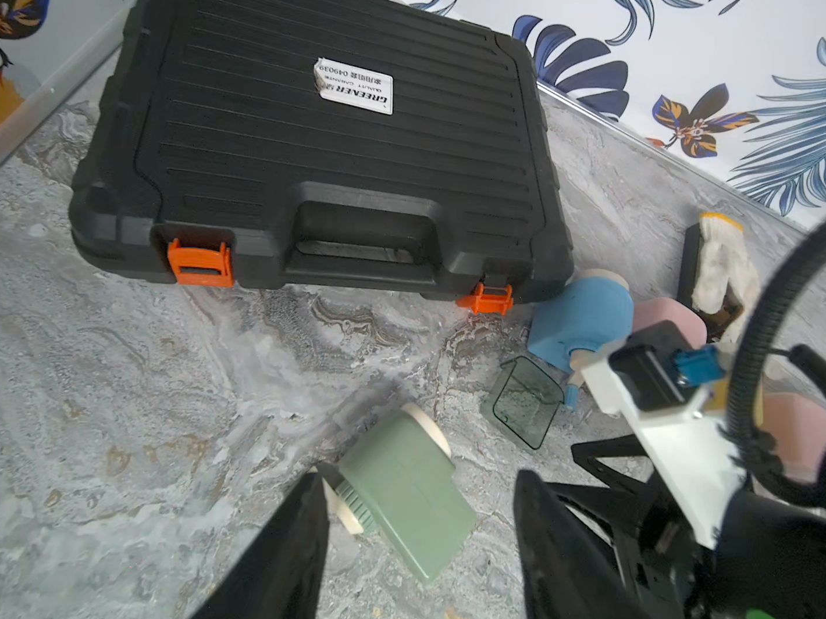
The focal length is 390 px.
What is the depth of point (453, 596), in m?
0.281
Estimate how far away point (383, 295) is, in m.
0.349
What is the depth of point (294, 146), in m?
0.285
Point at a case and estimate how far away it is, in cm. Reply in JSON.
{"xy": [249, 182], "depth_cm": 26.4}
